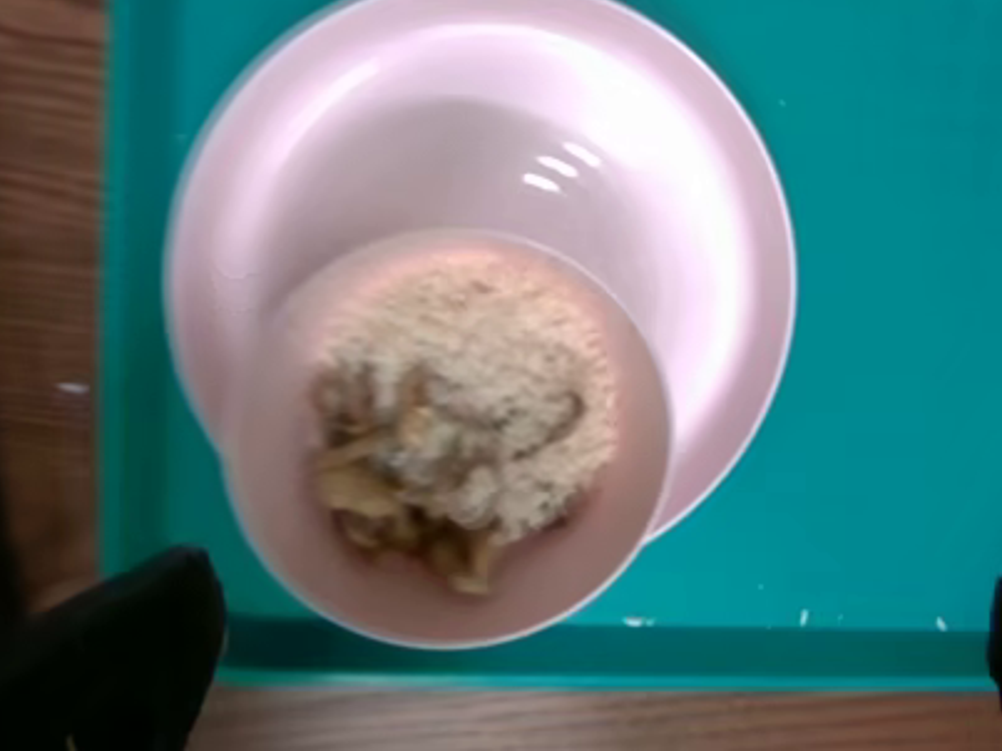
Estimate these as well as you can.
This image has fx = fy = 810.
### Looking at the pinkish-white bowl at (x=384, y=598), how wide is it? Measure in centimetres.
About 12.1 cm.

